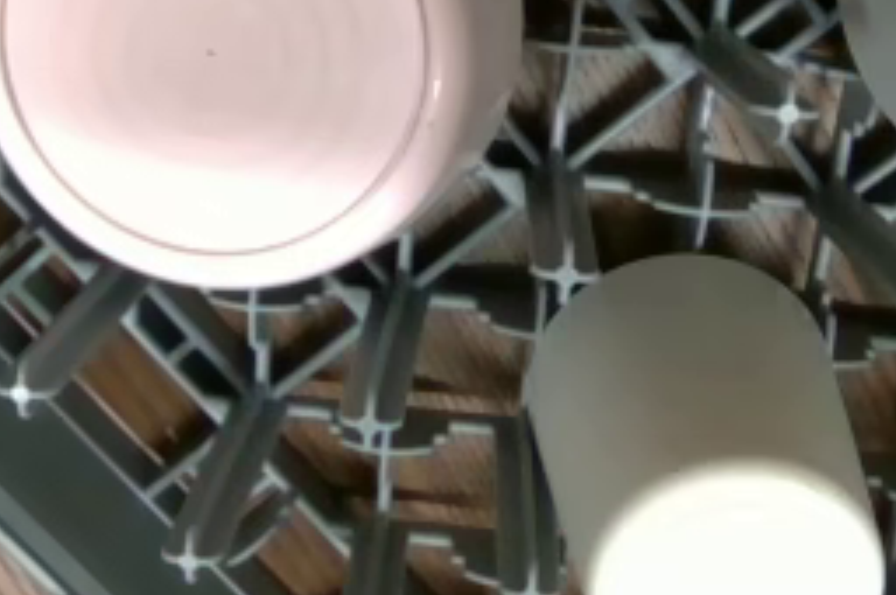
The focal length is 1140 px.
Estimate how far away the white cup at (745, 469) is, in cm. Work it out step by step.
Actual size ≈ 6.1 cm
Endpoints: (561, 524), (852, 438)
Size in the image = √((852 − 561)² + (524 − 438)²) = 303 px
Distance = focal length × actual size ÷ size in the image = 1140 × 6.1 ÷ 303 = 23.0 cm
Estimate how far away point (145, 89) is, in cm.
21.2
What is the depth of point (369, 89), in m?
0.210
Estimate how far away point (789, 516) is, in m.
0.210
